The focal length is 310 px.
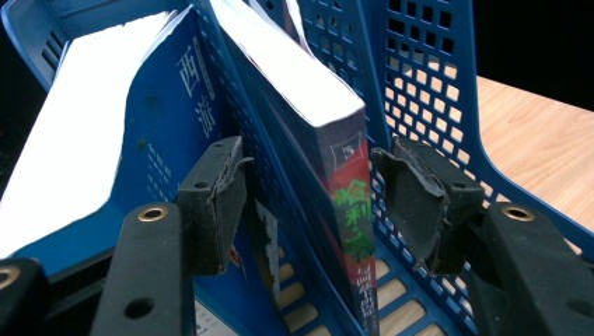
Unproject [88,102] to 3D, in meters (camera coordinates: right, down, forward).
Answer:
(-0.082, -0.026, 0.119)

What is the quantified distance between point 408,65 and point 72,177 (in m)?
0.277

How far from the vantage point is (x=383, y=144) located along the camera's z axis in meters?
0.223

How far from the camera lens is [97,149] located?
0.309 ft

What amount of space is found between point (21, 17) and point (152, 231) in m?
0.153

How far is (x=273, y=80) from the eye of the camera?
0.101 metres

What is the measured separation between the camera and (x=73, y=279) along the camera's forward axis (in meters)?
0.064

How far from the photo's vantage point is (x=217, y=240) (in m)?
0.081

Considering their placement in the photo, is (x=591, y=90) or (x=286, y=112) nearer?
(x=286, y=112)

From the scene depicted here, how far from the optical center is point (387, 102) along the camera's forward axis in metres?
0.339

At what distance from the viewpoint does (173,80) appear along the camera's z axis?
166 millimetres

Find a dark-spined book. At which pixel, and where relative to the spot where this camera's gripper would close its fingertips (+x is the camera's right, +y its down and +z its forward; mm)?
[346, 203], offset (13, 17, 0)

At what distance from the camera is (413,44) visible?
263mm

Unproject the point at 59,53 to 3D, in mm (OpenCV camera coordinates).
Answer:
(-134, -65, 170)

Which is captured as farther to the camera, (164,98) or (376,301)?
(376,301)

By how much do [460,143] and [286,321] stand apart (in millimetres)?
225

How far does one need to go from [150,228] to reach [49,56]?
0.487 ft

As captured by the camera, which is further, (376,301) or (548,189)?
(548,189)
